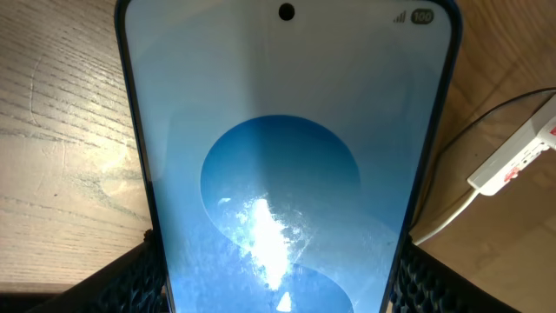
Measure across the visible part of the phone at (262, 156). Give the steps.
Actual size ≈ 7.8 cm
Edges: (140, 156), (427, 156)
Size in pixels = 427 - 140 = 287 px
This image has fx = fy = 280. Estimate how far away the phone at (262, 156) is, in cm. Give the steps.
Distance = focal length * actual size / size in pixels = 280 * 7.8 / 287 = 7.6 cm
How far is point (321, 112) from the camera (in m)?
0.07
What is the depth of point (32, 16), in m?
0.16
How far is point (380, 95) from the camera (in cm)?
7.0
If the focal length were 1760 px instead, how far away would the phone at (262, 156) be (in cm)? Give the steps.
Distance = focal length * actual size / size in pixels = 1760 * 7.8 / 287 = 47.8 cm
